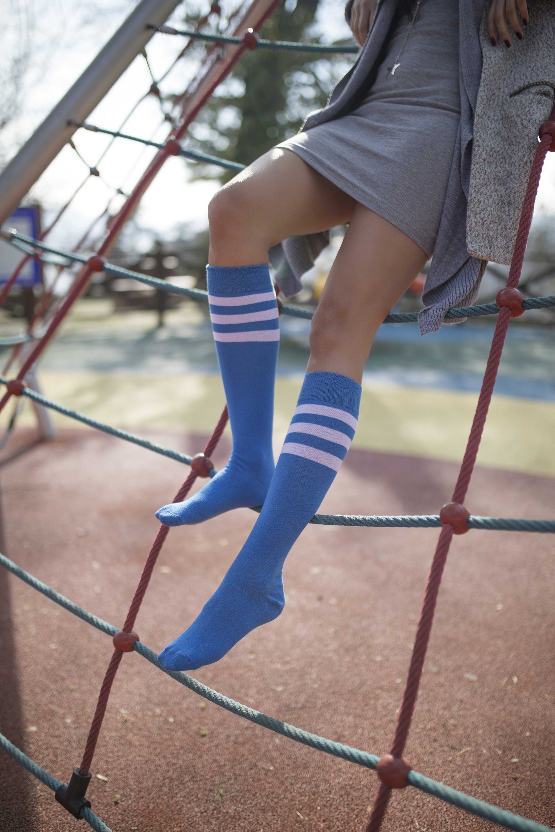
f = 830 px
Prompt: The blue knee high sock at x=275, y=522 — how long is it?
Response: around 49 cm

Prompt: What size is the sock ribbed cuff at x=238, y=279 along its longest edge?
Response: around 11 cm

Prompt: Looking at this photo, what's the depth of the black rope clamp at x=74, y=794?
Response: around 140 cm

